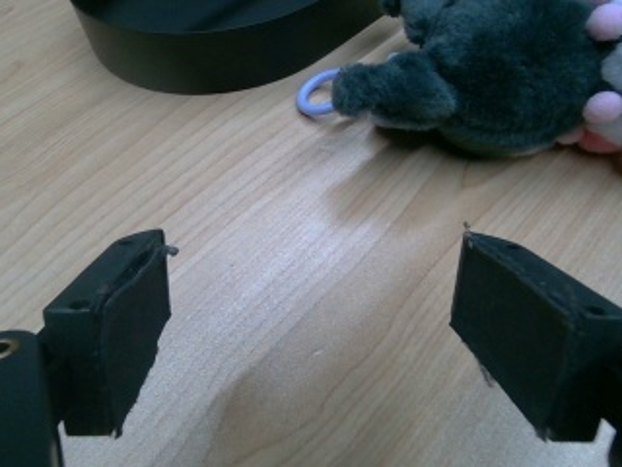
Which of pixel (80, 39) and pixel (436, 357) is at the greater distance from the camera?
From the camera's viewpoint, the farther of pixel (80, 39) and pixel (436, 357) is pixel (80, 39).
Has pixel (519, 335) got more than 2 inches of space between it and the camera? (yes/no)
Yes.
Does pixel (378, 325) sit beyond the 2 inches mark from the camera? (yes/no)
Yes.
